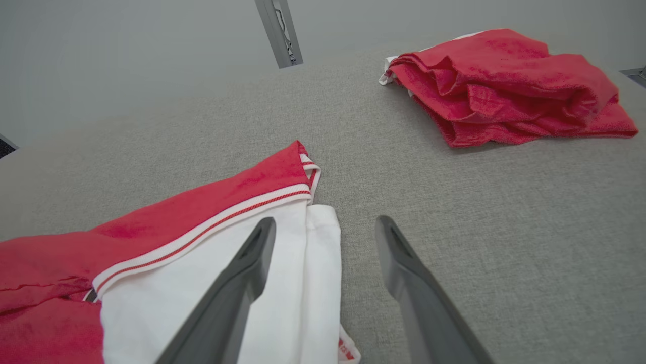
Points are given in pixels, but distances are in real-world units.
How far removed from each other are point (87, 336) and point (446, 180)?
26.9 cm

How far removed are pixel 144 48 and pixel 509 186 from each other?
2.492 ft

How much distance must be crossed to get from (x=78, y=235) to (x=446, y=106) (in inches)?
12.18

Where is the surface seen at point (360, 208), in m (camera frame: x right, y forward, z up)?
(0.028, 0.181, -0.020)

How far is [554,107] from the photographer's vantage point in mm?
176

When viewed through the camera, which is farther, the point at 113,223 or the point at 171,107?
the point at 171,107

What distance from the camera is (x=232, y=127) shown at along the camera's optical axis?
0.281 m

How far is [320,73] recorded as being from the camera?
0.322 metres

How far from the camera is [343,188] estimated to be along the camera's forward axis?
194 mm

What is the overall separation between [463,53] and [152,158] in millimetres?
329

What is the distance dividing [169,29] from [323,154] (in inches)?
22.70

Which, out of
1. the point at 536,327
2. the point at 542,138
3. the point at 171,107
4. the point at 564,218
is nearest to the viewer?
the point at 536,327

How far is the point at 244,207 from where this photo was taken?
0.171 metres

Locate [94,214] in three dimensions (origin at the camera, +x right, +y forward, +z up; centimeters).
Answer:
(-23.1, 24.5, -3.4)

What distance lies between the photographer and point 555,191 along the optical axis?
0.163m

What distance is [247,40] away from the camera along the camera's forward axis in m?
0.579

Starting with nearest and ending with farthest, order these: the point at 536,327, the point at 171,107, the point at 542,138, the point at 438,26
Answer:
the point at 536,327 → the point at 542,138 → the point at 171,107 → the point at 438,26

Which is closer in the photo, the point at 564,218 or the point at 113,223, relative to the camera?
the point at 564,218

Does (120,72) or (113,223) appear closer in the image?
(113,223)

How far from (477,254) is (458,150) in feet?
0.277

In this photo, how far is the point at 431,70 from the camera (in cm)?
18.4

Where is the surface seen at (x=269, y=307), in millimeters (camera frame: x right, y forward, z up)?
(-29, 138, -71)

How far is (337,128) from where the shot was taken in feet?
0.786
